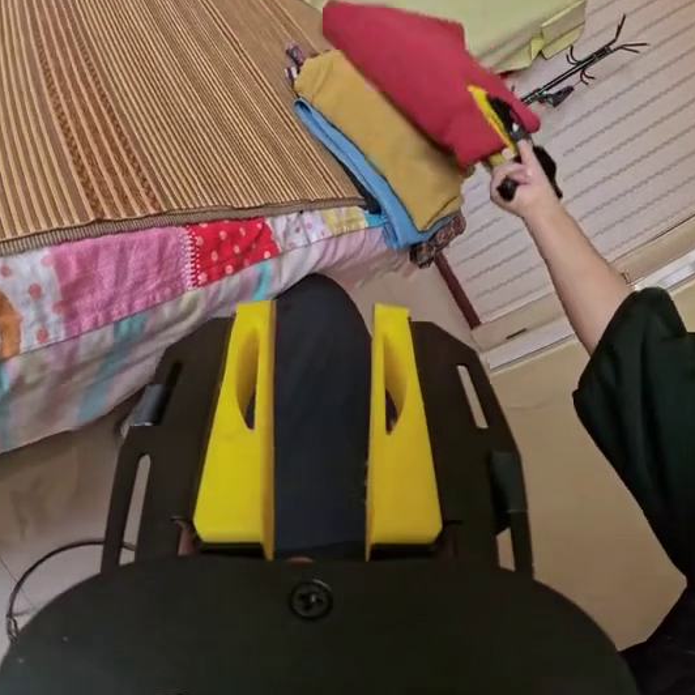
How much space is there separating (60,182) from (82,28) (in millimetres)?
302

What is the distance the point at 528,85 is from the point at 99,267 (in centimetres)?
251.1

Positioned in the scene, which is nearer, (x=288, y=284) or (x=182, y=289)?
(x=182, y=289)

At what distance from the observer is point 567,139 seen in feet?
5.802

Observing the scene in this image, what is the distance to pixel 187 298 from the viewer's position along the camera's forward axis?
1.333 feet

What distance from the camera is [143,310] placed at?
0.355 meters

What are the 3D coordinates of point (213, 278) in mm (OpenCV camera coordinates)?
(-164, -82, 427)

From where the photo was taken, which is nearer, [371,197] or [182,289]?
[182,289]

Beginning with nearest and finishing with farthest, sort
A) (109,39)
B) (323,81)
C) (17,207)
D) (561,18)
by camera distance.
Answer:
1. (17,207)
2. (109,39)
3. (323,81)
4. (561,18)

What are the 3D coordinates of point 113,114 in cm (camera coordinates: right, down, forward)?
(-28.6, -28.0, 33.5)

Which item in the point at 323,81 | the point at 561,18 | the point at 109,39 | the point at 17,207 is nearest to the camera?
the point at 17,207

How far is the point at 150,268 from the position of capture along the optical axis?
35.2 cm

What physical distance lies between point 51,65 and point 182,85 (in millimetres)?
202

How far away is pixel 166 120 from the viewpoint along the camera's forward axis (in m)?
0.395

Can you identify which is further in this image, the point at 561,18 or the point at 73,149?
the point at 561,18

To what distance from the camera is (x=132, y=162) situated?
0.345m

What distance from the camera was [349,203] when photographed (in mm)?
676

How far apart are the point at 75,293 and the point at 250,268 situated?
23.8cm

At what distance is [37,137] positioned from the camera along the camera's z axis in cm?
25.5

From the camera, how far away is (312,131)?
64.6cm

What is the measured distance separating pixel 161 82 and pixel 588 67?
2452 mm

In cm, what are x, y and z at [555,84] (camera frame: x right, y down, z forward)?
(127.6, -152.6, 163.8)

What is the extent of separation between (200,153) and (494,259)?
2.267m
